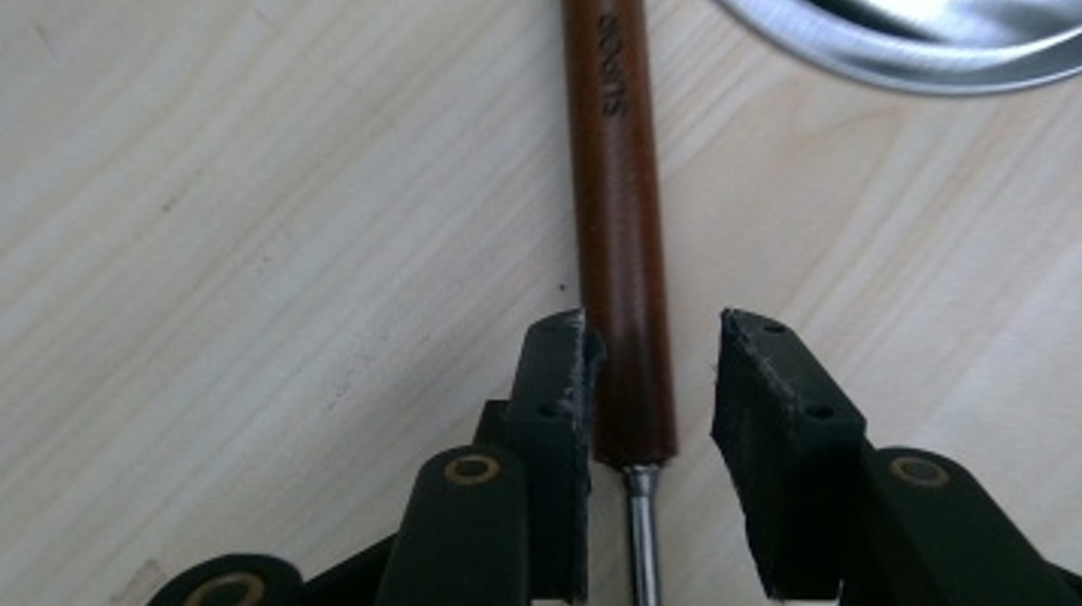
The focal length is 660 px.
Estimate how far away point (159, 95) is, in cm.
14.8
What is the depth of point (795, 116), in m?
0.146
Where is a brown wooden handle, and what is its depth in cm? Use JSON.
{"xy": [607, 71], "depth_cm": 13.7}
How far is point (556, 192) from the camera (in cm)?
14.5
